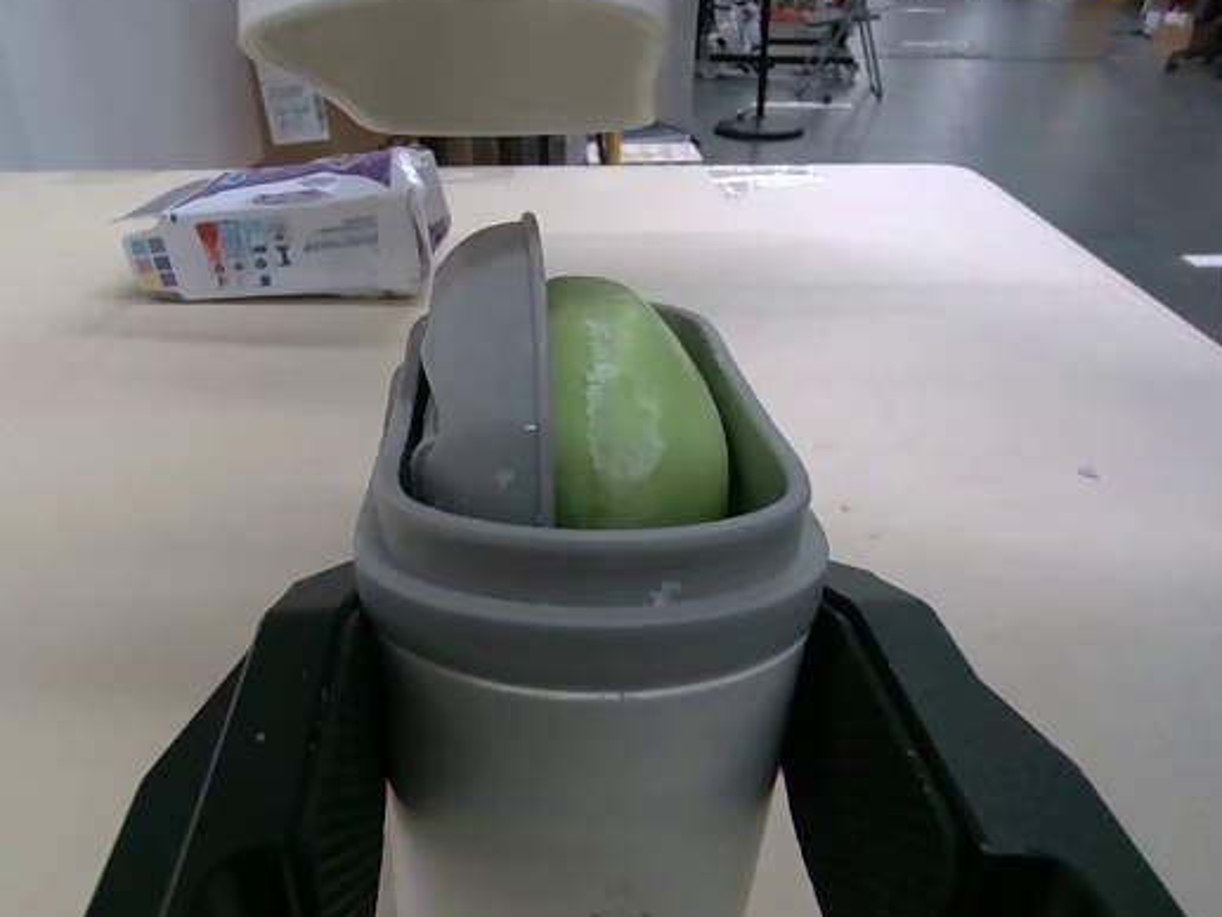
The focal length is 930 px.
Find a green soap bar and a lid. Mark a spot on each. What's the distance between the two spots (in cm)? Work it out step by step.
Green soap bar: at (632, 410), depth ≈ 8.1 cm
Lid: at (450, 36), depth ≈ 8.9 cm
Difference across the image ≈ 4.1 cm
Depth difference = 8.9 − 8.1 = 0.8 cm
Total distance = √(difference across the image² + depth difference²) = √(4.1² + 0.8²) = 4.2 cm
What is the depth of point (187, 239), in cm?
35.7
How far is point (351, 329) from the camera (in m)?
0.343
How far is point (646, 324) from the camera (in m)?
0.088
